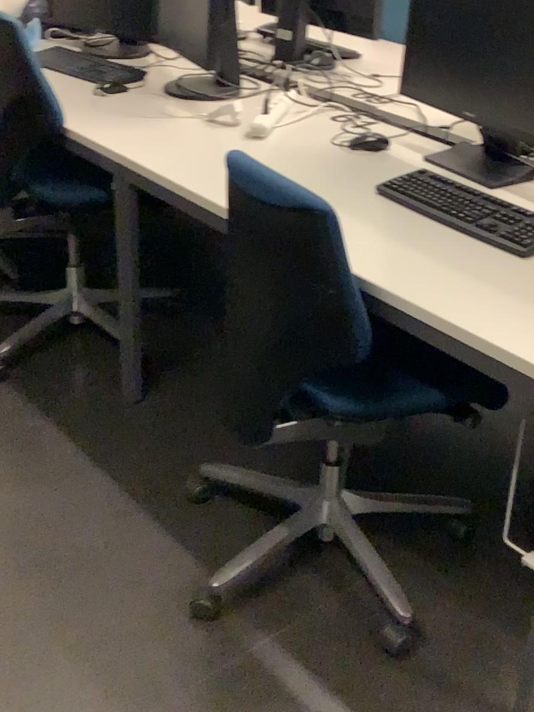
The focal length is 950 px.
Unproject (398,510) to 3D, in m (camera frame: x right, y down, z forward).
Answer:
(0.30, 0.35, 2.19)

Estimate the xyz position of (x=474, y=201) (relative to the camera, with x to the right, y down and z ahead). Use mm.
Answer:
(477, -354, 2141)

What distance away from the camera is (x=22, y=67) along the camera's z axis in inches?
102

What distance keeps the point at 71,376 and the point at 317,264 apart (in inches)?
53.3

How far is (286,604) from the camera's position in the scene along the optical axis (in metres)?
2.06

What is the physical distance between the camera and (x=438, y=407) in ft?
6.44

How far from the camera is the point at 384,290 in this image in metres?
1.74

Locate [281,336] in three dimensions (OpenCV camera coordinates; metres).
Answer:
(0.03, -0.04, 1.75)

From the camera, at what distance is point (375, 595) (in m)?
1.98

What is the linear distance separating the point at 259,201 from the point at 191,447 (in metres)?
1.04

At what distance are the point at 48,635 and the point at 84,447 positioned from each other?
0.64 m

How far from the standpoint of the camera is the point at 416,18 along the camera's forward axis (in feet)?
7.60

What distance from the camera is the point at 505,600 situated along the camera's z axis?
2.06 m

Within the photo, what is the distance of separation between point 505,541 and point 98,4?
2.43 metres

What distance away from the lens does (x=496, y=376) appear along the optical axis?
172 centimetres

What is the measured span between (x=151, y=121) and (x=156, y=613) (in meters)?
1.34

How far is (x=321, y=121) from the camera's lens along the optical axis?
2.68 m
